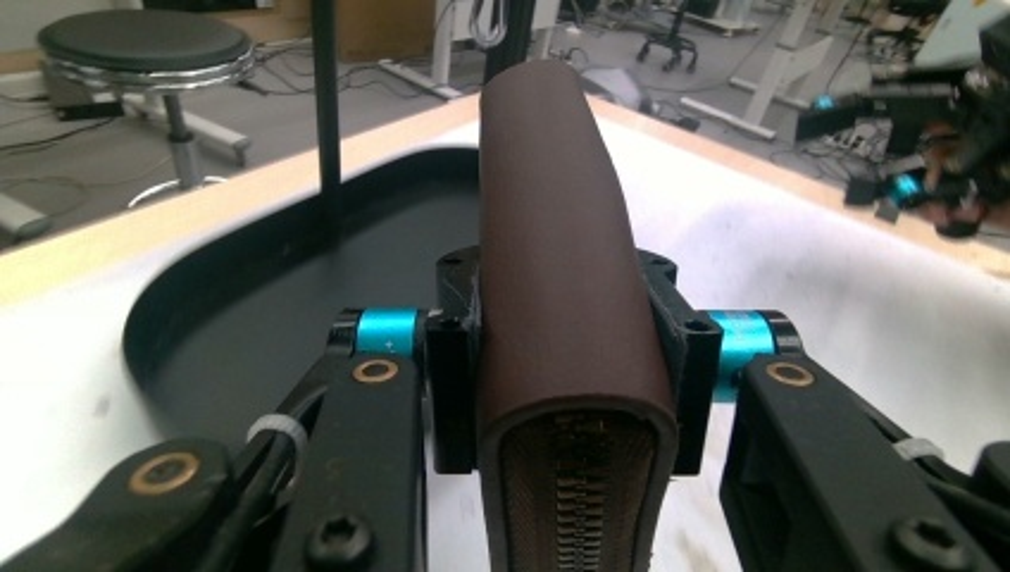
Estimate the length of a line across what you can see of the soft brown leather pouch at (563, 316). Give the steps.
True size ≈ 2.9 cm
Endpoints: (479, 316), (651, 316)
Apparent size = 651 - 479 = 172 px
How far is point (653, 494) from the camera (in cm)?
8.2
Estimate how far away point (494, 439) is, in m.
0.077
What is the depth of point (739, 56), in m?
3.554
